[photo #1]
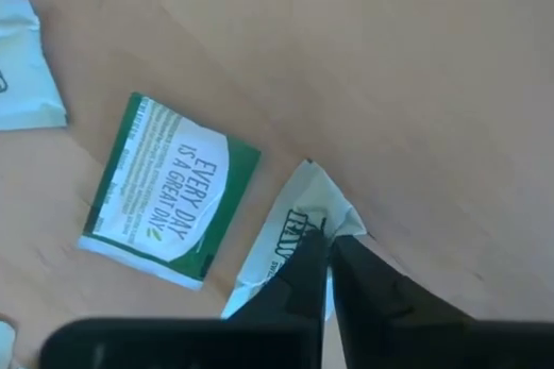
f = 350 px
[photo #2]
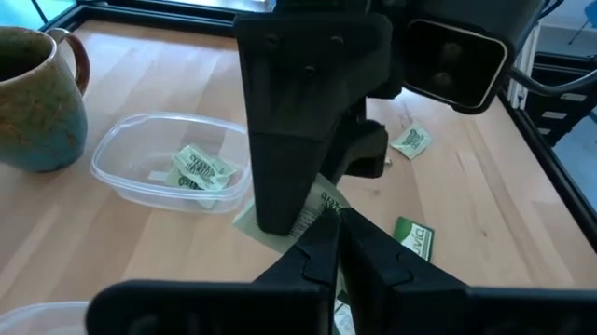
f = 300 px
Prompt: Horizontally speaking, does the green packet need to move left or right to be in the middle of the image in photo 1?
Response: right

